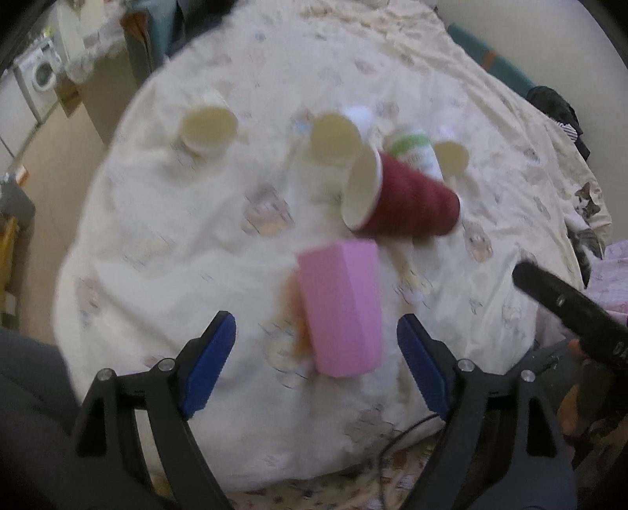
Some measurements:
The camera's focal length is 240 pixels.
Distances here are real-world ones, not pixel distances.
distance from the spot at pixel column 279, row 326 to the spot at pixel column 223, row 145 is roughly 9.0 in
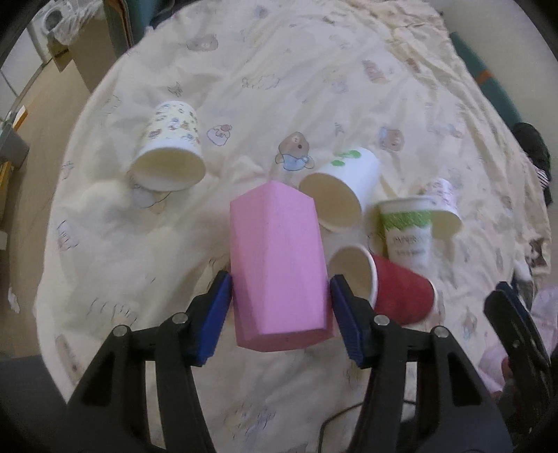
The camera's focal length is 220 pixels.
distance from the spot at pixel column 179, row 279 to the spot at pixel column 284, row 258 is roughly 4.9 in
